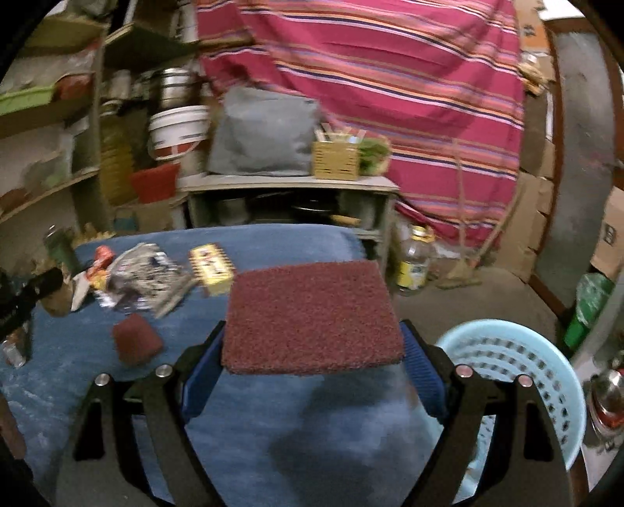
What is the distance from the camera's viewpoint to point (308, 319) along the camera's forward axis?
10.9 cm

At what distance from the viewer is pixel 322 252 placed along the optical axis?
411 mm

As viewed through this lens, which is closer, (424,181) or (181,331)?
(181,331)

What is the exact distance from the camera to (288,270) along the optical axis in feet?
0.431

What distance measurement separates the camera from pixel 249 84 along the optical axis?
888 mm

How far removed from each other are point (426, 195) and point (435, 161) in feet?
0.642

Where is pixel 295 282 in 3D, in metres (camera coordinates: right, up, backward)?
(-0.009, -0.014, -0.125)

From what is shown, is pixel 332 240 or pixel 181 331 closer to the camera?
pixel 181 331

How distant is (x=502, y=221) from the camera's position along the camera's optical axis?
1.156 m

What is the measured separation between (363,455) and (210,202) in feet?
3.226

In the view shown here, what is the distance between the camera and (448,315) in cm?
97.2

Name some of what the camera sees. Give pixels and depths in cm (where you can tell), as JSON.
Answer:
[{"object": "bottle", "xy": [413, 261], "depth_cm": 106.4}, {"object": "light blue perforated basket", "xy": [518, 351]}, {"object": "yellow box", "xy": [213, 265], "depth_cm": 34.7}, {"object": "low cabinet", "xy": [289, 187]}]

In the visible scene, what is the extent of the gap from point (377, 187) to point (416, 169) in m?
0.543

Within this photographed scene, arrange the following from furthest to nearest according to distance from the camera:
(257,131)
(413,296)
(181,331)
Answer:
(413,296)
(257,131)
(181,331)

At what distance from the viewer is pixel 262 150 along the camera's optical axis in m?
0.807

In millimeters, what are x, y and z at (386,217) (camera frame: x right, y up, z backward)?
(257, 137, -809)

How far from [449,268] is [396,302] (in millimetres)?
459

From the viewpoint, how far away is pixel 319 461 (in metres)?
0.130
